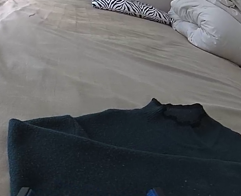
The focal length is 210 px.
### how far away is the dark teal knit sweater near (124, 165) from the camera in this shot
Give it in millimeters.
I'd say 224 millimeters.

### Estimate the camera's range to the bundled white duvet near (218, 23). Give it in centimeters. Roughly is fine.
It's roughly 100 centimeters from the lens.

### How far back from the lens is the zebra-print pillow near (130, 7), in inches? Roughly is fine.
53 inches, roughly.

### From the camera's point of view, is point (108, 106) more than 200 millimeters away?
Yes.

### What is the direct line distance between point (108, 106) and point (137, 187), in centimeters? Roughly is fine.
About 15 centimeters.

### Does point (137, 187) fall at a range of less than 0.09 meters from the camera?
No.

